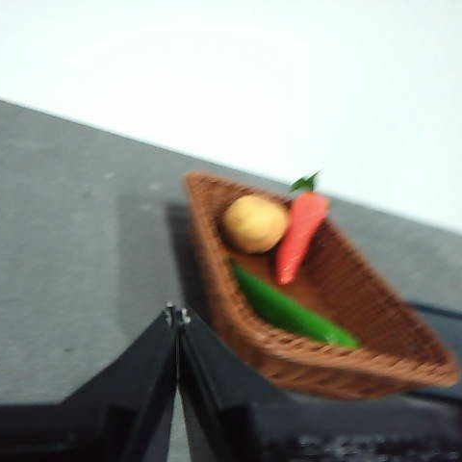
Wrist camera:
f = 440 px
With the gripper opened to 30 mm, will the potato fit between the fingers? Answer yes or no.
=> no
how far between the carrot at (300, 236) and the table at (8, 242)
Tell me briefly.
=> Estimated: 304 mm.
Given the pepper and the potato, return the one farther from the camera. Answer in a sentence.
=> The potato is deeper.
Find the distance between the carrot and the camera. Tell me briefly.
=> Roughly 488 mm.
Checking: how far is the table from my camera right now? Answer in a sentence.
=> It's 377 mm away.
